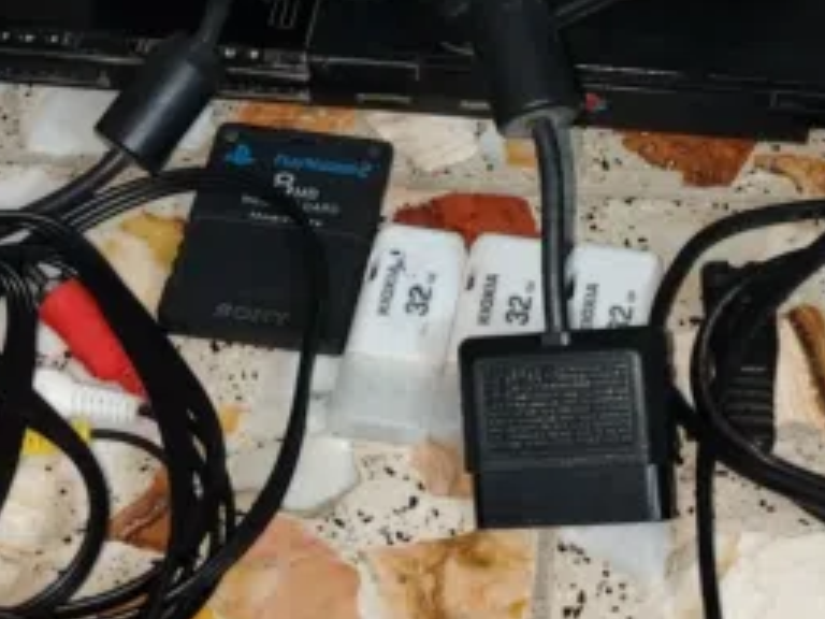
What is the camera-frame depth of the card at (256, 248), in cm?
42.5
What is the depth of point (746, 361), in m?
0.394
